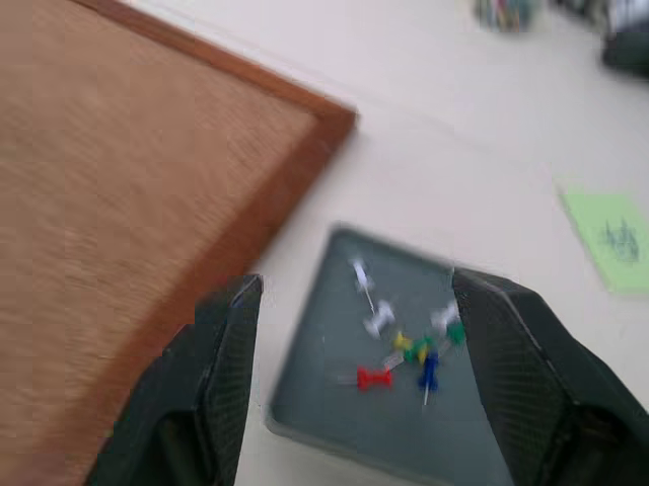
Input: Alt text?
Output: Colorful pushpins lie in a dark gray tray between two black gripper fingers, beside a wood-framed corkboard.
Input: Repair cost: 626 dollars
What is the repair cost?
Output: 626 dollars
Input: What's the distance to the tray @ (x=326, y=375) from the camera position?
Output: 0.157 m
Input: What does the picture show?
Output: A gripper's view of a white surface with a gray tray of pushpins, a framed corkboard at the left and a green sticky note at the right.
